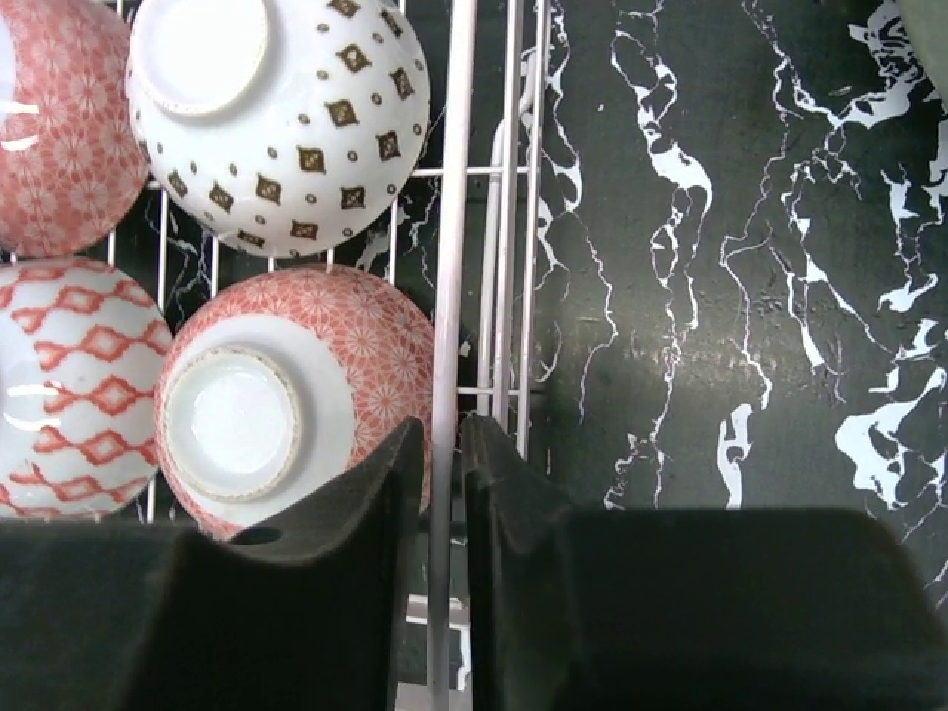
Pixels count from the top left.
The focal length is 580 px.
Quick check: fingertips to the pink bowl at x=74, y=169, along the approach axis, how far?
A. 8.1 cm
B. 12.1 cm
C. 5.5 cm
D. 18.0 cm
B.
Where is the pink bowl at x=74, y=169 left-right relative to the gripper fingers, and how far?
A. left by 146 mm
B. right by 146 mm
A.
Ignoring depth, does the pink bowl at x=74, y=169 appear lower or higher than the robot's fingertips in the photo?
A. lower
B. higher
B.
